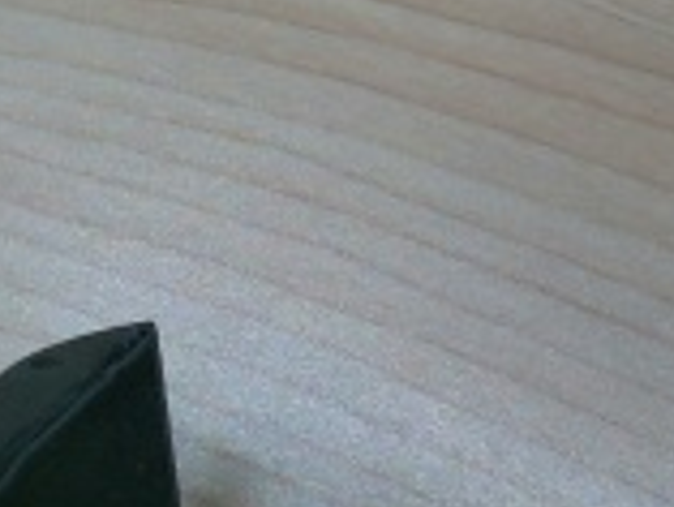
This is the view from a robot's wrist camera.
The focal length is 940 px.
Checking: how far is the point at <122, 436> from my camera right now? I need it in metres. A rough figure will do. approx. 0.08m
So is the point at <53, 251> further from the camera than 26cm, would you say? nope
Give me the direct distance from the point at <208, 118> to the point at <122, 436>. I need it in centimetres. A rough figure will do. approx. 6cm
